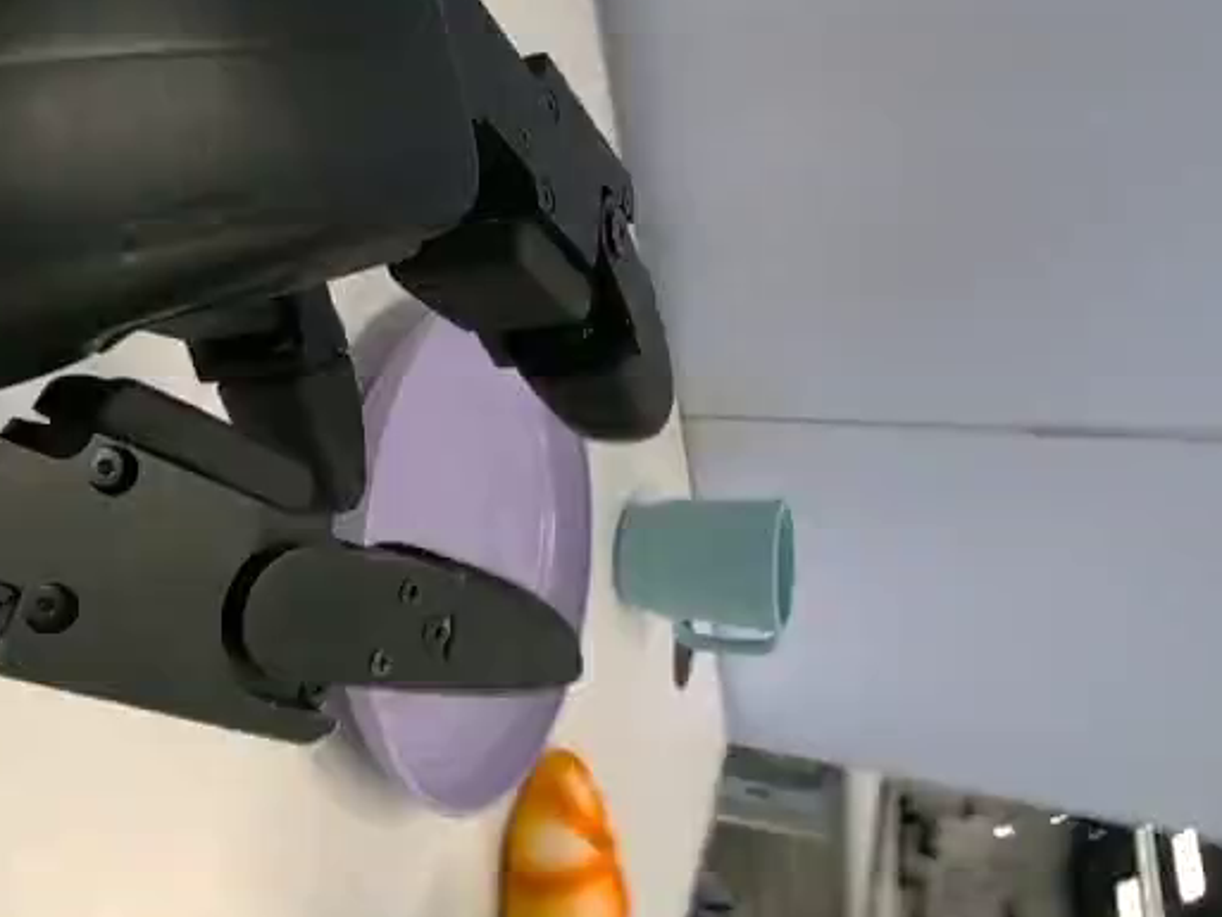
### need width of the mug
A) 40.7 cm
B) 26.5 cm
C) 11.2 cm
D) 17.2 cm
C

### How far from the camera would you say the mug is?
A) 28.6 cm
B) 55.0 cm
B

